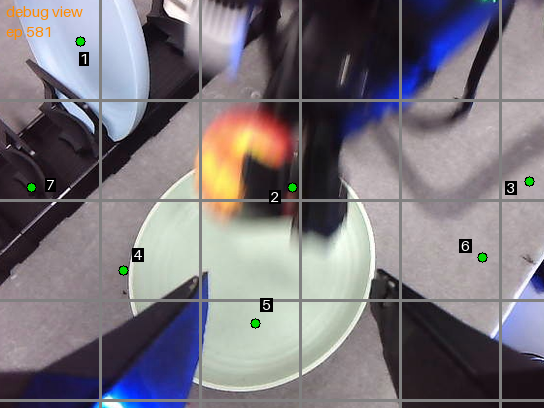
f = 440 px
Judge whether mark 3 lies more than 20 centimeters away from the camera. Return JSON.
{"answer": true}
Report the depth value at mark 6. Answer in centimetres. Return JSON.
{"answer_cm": 33.8}
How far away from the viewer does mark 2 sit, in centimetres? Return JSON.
{"answer_cm": 21.7}
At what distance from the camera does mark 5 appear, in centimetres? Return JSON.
{"answer_cm": 34.9}
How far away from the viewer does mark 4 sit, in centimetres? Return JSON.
{"answer_cm": 40.3}
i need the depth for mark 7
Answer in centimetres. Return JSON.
{"answer_cm": 44.5}
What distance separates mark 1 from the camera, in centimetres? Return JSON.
{"answer_cm": 42.7}
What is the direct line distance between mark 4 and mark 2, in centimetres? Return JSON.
{"answer_cm": 24.4}
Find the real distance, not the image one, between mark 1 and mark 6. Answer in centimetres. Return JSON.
{"answer_cm": 40.7}
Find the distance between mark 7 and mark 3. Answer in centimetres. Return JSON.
{"answer_cm": 45.6}
